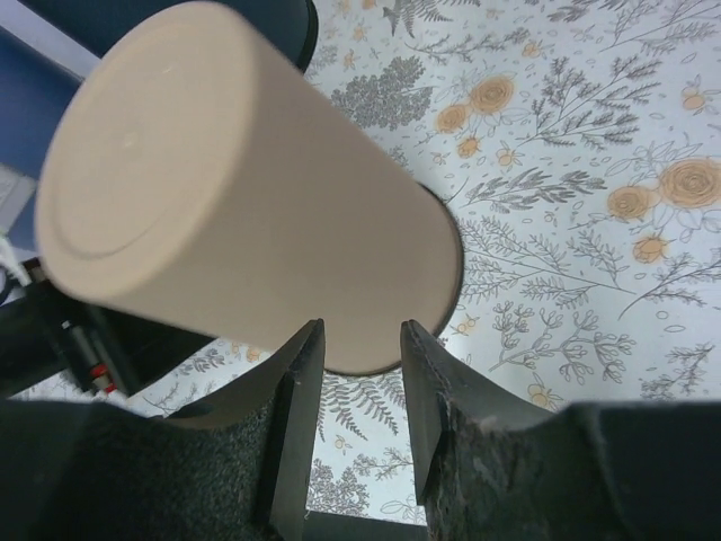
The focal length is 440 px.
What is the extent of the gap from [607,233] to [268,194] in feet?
0.870

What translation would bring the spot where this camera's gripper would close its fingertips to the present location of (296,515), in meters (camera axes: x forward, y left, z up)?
(-0.055, 0.014, -0.033)

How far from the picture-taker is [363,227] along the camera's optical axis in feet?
0.823

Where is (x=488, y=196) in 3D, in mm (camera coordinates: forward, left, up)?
(384, -108, 69)

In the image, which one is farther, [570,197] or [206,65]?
[570,197]

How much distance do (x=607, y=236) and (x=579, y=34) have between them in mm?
190

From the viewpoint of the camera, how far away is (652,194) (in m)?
0.323

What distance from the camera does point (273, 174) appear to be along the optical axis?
0.189 m

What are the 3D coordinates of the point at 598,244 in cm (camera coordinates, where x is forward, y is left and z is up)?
(33.2, -17.7, 2.4)

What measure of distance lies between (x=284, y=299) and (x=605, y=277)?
23.9cm

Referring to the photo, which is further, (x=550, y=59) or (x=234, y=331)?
(x=550, y=59)

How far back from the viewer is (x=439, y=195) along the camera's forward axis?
0.407 meters

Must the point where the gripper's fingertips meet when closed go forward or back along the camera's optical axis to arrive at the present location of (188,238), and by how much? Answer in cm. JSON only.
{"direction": "forward", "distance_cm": 2.5}

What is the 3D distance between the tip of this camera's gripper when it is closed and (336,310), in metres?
0.119

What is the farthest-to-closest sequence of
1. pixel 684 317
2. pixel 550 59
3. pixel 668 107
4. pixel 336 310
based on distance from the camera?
1. pixel 550 59
2. pixel 668 107
3. pixel 684 317
4. pixel 336 310

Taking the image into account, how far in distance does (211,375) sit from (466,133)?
36.5 centimetres

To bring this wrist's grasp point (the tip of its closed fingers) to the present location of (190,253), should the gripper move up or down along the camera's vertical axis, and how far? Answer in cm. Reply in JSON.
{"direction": "up", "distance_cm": 2.8}

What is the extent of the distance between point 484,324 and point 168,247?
25.7cm

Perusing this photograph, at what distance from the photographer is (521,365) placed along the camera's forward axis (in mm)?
335

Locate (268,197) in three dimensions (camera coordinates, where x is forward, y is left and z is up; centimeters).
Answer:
(19.2, 4.2, 3.4)

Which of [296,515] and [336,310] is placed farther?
[336,310]

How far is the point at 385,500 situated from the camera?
0.357 metres

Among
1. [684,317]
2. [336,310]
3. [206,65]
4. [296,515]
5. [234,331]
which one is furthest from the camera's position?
[684,317]

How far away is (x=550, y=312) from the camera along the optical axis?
336 mm

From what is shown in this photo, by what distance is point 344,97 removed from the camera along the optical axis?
19.59 inches

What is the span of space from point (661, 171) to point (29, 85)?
56.8 cm

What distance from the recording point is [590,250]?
33.3cm
